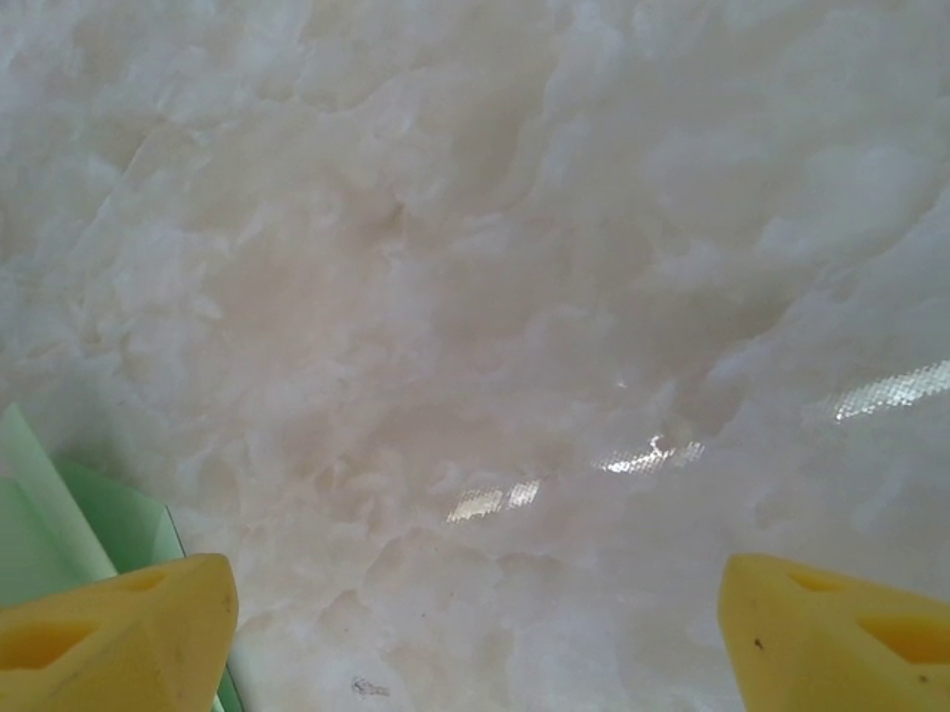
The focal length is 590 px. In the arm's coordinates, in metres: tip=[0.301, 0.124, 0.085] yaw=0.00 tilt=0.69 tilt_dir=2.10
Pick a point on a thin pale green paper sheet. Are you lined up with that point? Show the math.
Thin pale green paper sheet: at (97, 542)
Going straight down, the gripper lands at: (580, 520)
Offset right in the image ≈ -0.183 m
Offset up in the image ≈ -0.016 m
Image right, in the arm's axes = (cos(yaw), sin(yaw)) = (cos(0.00), sin(0.00)) = (1.000, 0.000)
Image up, in the arm's axes = (-sin(yaw), cos(yaw)) = (0.000, 1.000)
Move = offset right × image right + offset up × image up = -0.183 × (1.000, 0.000) + (-0.016) × (0.000, 1.000) = (-0.183, -0.016) m
New position = tip + move = (0.301, 0.124) + (-0.183, -0.016) = (0.118, 0.108) m
Distance to move = √((-0.183)² + (-0.016)²) = 0.184 m
Lined up (within 0.02 m)? 0.184 ≥ 0.02, so no
